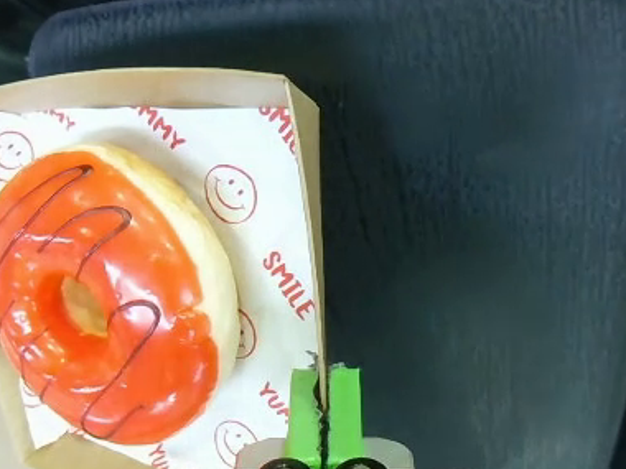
Give the pixel coordinates of the red donut.
column 150, row 331
How far into the scene is the spot at column 582, row 316, counting from the camera? Reply in plain English.
22.3 centimetres or so.
What's the range from the camera to the spot at column 531, row 318? Reply in plain English.
Maybe 22.6 centimetres.
Where in the image do you see any tray, and how far from the camera (in cm)?
column 493, row 165, 20.9 centimetres
